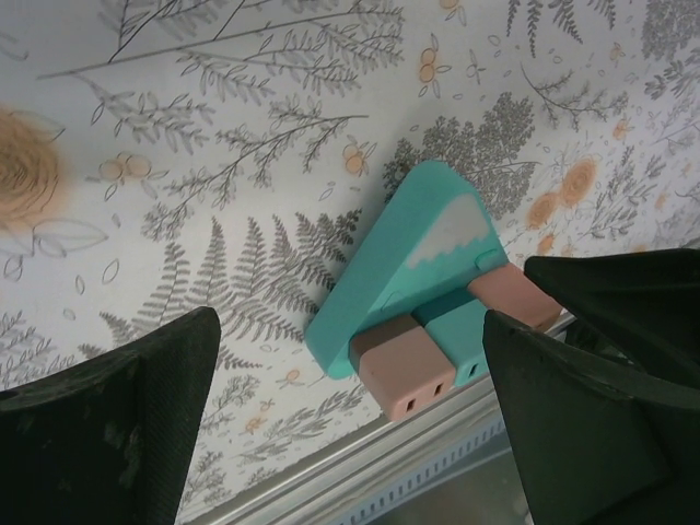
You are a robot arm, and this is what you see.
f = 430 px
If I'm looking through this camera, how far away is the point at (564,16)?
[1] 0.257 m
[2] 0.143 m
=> 1
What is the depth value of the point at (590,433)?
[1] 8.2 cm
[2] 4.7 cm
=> 1
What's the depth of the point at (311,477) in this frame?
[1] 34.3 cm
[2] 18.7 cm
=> 1
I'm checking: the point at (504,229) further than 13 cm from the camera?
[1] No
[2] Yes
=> 2
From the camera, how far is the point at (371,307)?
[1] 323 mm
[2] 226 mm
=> 2
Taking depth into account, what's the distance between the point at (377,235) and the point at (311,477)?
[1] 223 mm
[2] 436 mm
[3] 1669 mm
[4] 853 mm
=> 1
